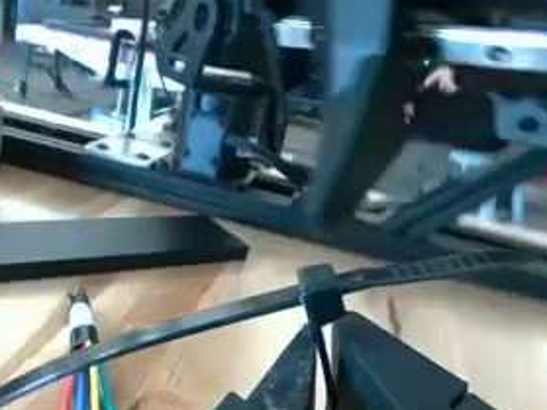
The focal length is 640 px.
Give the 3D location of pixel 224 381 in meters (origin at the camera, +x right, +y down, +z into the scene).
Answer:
(-0.020, 0.070, 0.250)

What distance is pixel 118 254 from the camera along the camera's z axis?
12.78 inches

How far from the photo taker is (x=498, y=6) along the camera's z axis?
18.9 cm

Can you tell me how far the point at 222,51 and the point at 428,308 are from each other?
0.658 feet

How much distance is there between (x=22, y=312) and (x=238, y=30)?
8.44 inches

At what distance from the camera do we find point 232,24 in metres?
0.39

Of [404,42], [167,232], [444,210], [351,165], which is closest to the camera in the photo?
[351,165]

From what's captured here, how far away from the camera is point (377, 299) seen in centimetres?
36.5

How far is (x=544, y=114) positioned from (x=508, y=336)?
0.19 m

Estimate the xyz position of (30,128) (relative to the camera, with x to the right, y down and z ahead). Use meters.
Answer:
(-0.186, -0.058, 0.483)

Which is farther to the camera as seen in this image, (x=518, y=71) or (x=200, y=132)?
(x=200, y=132)

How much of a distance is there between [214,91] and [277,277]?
0.13m

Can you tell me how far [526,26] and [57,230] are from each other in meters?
0.25

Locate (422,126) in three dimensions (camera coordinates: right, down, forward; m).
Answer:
(0.049, -0.026, 0.213)

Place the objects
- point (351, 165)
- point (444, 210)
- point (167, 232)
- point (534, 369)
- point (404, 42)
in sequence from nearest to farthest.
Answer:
point (351, 165)
point (404, 42)
point (534, 369)
point (167, 232)
point (444, 210)

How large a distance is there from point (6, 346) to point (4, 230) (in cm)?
10.1

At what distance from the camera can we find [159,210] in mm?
425

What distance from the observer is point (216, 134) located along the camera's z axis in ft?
1.38

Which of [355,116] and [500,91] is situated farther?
[500,91]

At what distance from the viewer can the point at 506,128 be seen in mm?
208

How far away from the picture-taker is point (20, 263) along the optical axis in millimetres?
292

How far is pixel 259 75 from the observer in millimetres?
413

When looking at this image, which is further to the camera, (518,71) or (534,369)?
(534,369)
